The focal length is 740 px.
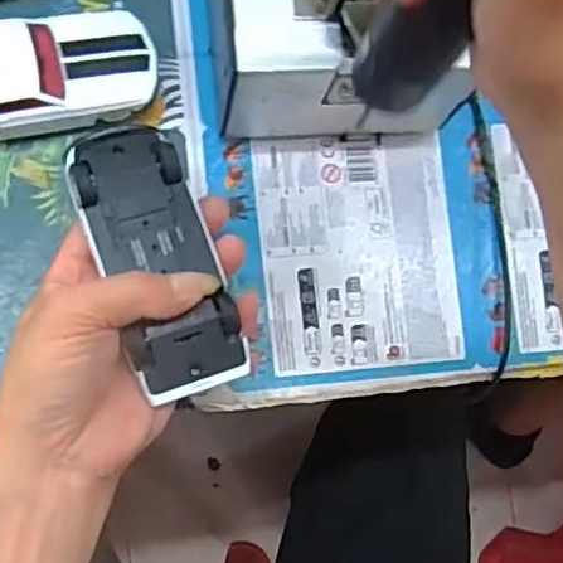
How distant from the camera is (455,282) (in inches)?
16.55

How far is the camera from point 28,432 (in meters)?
0.301

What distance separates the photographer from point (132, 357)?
12.95 inches

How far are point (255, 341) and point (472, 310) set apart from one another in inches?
4.97

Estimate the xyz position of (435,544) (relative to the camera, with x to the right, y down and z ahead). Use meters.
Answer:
(0.123, 0.213, 0.576)

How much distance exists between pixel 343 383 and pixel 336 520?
9.50 inches

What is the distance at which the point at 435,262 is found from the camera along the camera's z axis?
42.2 cm

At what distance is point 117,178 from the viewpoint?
349mm

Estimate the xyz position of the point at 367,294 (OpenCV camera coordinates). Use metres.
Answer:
(0.047, 0.009, 0.411)

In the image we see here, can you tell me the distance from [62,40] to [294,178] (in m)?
0.137

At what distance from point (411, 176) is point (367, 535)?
301 millimetres

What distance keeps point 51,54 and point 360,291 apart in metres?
0.200

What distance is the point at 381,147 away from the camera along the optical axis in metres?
0.429

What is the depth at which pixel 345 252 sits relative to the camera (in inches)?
16.27

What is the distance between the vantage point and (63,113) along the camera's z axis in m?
0.380

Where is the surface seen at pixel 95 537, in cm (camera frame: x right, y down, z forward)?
(-8.4, 11.6, 32.2)

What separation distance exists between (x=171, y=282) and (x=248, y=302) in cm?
4.1

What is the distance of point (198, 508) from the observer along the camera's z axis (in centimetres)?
109.3
